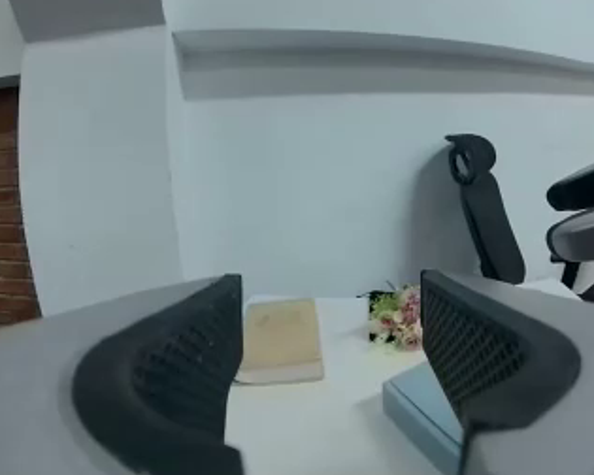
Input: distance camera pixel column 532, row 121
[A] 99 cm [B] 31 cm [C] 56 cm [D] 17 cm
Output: A
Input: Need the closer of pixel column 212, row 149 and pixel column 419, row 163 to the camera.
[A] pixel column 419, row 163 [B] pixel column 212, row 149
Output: B
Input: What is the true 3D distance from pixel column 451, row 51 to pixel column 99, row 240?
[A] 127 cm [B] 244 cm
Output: A
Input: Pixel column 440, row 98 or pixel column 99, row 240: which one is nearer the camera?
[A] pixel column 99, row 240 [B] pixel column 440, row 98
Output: A
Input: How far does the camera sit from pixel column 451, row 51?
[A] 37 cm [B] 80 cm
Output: B
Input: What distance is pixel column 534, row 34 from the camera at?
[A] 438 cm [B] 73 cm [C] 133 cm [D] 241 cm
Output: B
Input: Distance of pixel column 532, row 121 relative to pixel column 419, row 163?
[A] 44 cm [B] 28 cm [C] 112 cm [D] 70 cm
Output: D
